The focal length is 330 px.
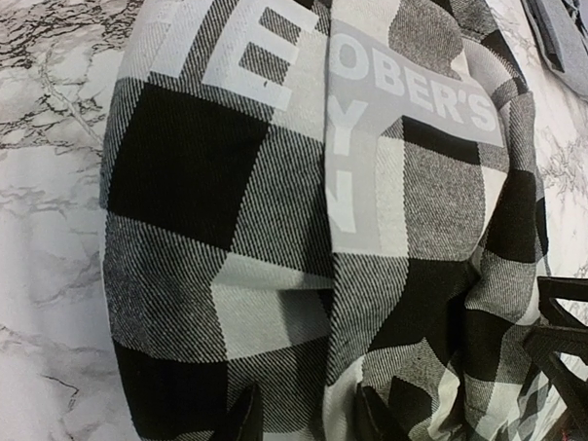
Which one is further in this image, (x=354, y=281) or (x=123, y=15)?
(x=123, y=15)

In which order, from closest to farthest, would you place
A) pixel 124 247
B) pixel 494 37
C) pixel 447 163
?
pixel 124 247, pixel 447 163, pixel 494 37

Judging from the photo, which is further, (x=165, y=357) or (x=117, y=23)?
(x=117, y=23)

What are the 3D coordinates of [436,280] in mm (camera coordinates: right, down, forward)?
(44, 19, 94)

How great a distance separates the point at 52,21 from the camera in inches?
3.67

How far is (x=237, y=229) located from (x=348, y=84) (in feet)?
0.167

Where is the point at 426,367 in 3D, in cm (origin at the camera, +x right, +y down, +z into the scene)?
(6.7, 7.4, 14.5)

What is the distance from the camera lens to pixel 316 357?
0.097 meters

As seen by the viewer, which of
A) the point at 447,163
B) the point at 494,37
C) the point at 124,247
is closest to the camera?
the point at 124,247

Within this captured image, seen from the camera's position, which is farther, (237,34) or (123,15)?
(123,15)

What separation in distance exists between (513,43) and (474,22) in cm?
18.0

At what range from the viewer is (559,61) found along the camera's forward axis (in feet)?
0.798

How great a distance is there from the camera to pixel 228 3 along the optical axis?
7.7 centimetres

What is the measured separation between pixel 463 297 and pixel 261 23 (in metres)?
0.156

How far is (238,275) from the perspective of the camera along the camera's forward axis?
0.272ft

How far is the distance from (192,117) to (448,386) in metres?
0.175

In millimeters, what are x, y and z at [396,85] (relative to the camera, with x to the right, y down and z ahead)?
(32, -43, 95)

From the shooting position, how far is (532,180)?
0.115 meters

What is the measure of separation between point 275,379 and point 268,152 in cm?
6.6

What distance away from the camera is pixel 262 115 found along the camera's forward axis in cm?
8.2

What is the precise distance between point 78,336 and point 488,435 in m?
0.213

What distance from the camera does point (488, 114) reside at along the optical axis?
0.364ft

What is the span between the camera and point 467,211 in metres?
0.099
